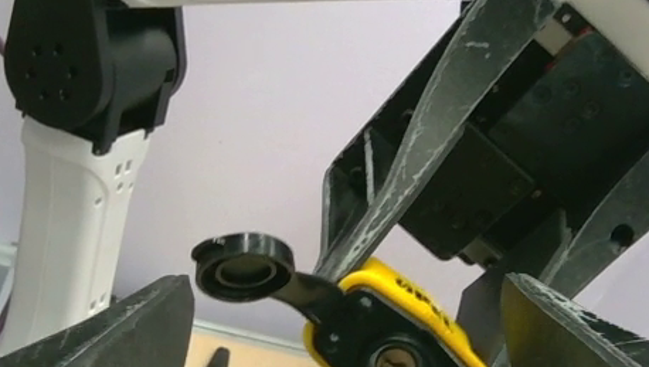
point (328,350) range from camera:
6.2 inches
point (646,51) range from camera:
7.8 inches
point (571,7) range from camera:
7.9 inches
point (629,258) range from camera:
37.1 inches
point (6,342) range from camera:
17.2 inches
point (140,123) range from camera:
15.4 inches
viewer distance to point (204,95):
27.2 inches
